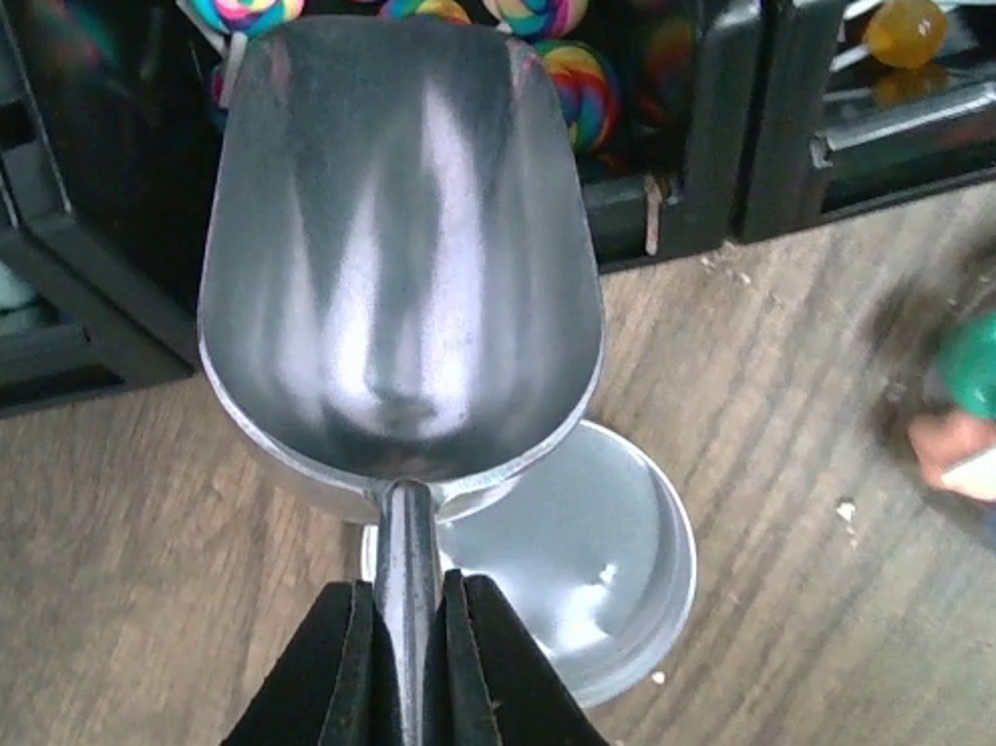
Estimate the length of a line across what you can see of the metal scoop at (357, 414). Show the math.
Actual size ≈ 4.5 cm
Edge pixels: (232, 414), (580, 414)
Size in pixels = 580 - 232 = 348 px
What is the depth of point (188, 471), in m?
0.226
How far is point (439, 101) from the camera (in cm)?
12.5
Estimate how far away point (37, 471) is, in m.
0.232
